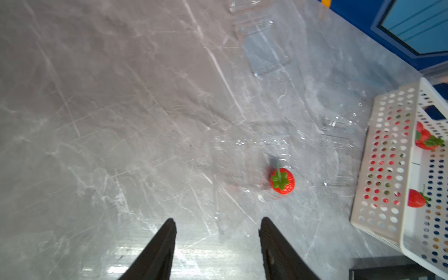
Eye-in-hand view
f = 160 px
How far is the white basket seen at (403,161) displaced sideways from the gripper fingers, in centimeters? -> right 35.9 cm
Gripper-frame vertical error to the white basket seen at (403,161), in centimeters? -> down 8.9 cm
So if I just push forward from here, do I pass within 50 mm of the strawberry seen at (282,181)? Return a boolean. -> false
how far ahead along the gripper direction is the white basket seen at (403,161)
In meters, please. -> 0.190 m
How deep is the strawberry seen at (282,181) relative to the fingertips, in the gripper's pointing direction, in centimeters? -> 13.3 cm
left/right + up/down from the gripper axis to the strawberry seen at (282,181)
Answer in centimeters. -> right 10.0 cm and down 8.4 cm
